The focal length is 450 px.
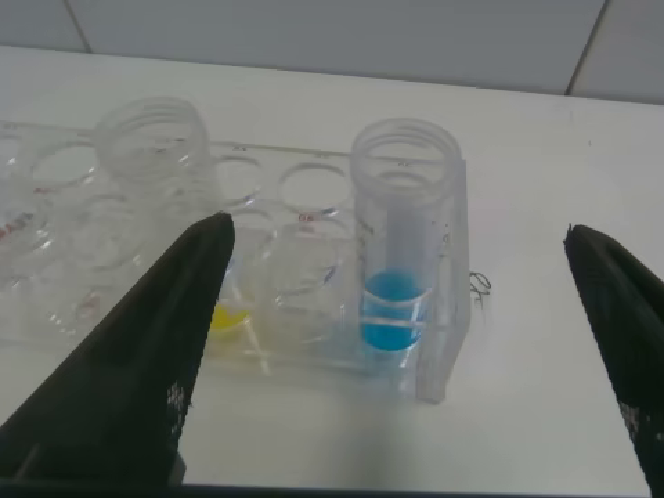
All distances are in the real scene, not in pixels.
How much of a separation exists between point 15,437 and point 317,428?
146 mm

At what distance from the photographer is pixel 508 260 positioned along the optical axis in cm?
24.8

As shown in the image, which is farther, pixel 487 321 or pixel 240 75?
pixel 240 75

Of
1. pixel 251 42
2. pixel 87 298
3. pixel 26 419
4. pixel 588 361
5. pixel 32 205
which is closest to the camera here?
pixel 26 419

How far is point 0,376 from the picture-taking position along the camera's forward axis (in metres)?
0.218

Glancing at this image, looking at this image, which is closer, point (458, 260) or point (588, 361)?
point (588, 361)

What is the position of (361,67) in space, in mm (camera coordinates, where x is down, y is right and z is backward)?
(-146, 25, -361)

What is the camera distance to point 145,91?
363 millimetres

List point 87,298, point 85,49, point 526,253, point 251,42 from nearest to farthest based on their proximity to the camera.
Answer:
point 87,298 → point 526,253 → point 251,42 → point 85,49

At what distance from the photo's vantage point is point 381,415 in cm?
19.8

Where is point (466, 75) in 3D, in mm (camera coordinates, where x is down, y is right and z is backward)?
(-137, 107, -350)

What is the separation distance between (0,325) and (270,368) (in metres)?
0.138

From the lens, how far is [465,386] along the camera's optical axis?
20.5cm

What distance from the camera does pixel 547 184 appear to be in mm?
286

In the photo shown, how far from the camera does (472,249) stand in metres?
0.254

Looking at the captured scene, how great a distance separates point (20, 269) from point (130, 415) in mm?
222

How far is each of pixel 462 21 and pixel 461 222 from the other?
6.20 inches

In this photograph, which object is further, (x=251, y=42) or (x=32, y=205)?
(x=251, y=42)

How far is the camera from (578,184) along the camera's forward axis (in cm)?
28.5

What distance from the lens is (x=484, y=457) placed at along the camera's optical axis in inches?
7.28

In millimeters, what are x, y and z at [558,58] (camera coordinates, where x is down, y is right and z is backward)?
(-143, 170, -326)

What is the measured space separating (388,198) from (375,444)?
0.381 feet

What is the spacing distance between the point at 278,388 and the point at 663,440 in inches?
6.26
